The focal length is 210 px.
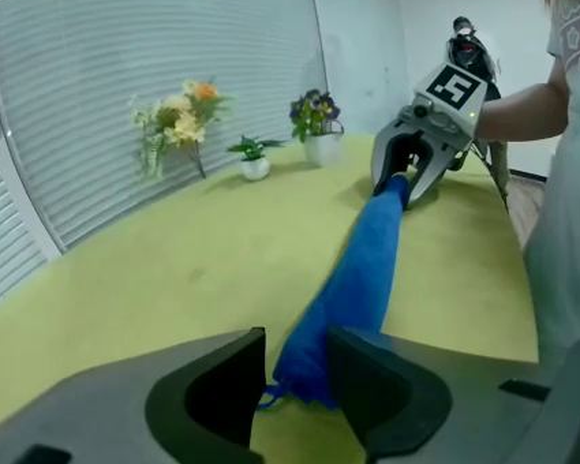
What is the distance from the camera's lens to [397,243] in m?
0.17

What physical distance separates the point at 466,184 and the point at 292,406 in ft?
1.22

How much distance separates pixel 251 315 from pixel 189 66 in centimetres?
57.5

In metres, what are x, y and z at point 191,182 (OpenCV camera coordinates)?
(-0.251, -0.127, 0.488)

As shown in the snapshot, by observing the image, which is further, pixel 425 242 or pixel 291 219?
pixel 291 219

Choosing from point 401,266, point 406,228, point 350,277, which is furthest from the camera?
point 406,228

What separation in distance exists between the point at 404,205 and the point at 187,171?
1.581ft

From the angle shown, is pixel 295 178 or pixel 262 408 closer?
pixel 262 408

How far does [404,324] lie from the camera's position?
0.12 m

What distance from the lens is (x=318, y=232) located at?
230 mm

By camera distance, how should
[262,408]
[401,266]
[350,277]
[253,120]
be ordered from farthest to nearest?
[253,120] > [401,266] > [350,277] > [262,408]

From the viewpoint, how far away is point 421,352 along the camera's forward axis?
0.226 feet

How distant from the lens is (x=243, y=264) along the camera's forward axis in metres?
0.20

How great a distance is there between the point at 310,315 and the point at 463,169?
1.336 feet

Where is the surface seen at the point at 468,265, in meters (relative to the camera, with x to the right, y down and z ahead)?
(0.159, 0.031, 0.150)

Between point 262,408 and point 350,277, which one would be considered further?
point 350,277

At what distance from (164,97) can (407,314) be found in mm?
580

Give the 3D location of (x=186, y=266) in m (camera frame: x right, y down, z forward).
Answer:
(-0.115, 0.039, 0.213)

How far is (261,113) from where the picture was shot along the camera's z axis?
607 mm

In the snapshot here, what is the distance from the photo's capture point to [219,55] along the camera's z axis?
0.43 meters

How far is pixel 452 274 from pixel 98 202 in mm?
582

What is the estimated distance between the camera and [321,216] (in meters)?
0.26

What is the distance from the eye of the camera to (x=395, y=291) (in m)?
0.15
